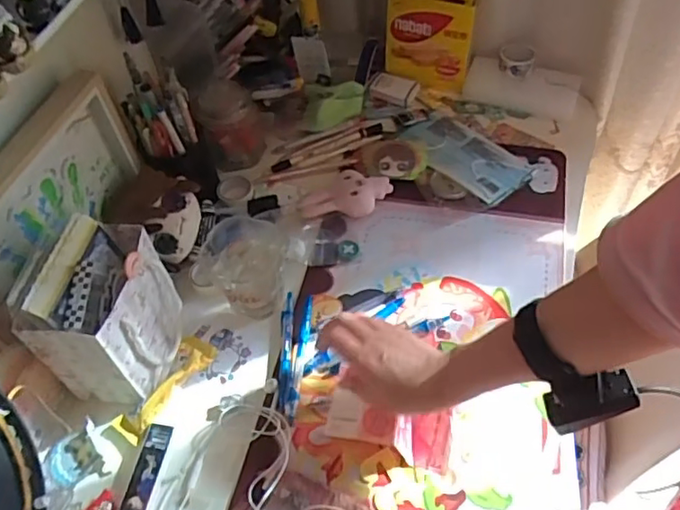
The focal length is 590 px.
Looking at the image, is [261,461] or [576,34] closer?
[261,461]

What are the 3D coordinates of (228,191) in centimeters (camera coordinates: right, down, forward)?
(-14.8, -8.5, 79.6)

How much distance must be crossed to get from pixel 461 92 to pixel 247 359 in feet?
1.669

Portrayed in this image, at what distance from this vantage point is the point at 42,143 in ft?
1.919

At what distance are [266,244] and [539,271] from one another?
1.052ft

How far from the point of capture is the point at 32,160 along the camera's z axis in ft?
1.896

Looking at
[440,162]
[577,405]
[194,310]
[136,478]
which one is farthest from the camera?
[440,162]

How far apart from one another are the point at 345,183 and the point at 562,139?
0.322 metres

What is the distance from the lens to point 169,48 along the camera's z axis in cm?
77.4

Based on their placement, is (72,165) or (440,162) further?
(440,162)

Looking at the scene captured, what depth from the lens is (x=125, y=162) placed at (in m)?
0.703

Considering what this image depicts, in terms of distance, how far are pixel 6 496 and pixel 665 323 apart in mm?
525

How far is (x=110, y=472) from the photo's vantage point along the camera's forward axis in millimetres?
586

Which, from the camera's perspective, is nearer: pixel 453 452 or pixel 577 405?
pixel 577 405

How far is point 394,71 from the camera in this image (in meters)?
0.894

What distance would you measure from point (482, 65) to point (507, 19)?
0.238 ft

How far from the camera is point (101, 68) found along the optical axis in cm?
67.8

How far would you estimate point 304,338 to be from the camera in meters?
0.647

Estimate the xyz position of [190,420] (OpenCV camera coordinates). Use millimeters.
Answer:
(-154, 171, 617)

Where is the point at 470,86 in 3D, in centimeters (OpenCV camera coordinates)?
(19.4, -25.1, 87.3)

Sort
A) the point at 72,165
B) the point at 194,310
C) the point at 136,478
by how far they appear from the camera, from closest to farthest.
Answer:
the point at 136,478, the point at 72,165, the point at 194,310

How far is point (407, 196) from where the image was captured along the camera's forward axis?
759 millimetres
